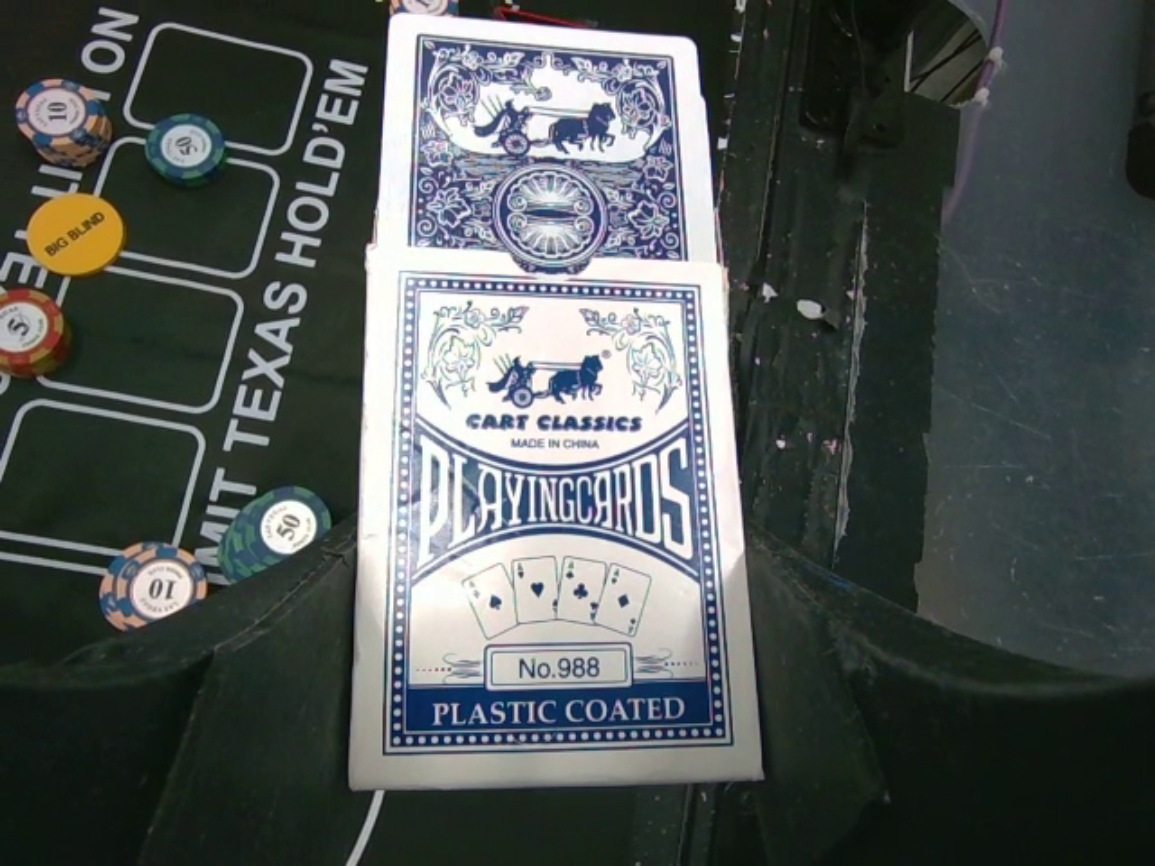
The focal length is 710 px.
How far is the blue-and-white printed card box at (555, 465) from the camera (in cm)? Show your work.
Actual span ≈ 8.1 cm
Edge pixels: (555, 278), (555, 783)
Span in the image = 783 - 278 = 505 px
Depth = focal length · actual span / span in the image = 710 · 8.1 / 505 = 11.4 cm
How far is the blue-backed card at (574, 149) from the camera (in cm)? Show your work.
Actual span ≈ 6.1 cm
Edge pixels: (383, 137), (709, 158)
Span in the image = √((709 - 383)² + (158 - 137)²) = 327 px
Depth = focal length · actual span / span in the image = 710 · 6.1 / 327 = 13.2 cm
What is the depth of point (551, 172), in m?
0.130
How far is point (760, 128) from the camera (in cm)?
46.8
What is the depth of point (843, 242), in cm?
45.9
